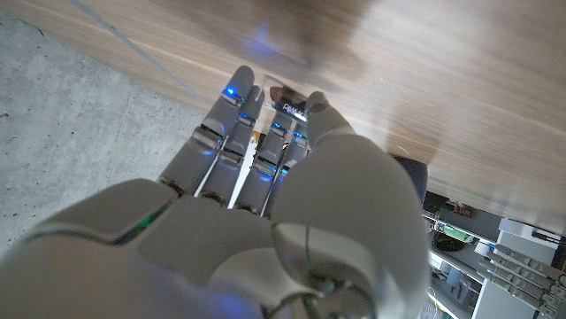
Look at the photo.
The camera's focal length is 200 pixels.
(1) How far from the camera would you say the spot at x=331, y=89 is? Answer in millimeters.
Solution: It's 166 mm away.
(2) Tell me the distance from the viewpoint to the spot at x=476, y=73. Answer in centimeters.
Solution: Looks like 9.5 cm.
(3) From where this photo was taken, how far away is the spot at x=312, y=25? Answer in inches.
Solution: 4.0 in or so.
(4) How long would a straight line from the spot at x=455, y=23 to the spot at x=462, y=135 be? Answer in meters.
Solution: Roughly 0.129 m in a straight line.
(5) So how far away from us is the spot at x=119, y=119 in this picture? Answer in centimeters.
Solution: The spot at x=119, y=119 sits about 52.6 cm away.
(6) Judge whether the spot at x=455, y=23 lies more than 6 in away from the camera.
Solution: no
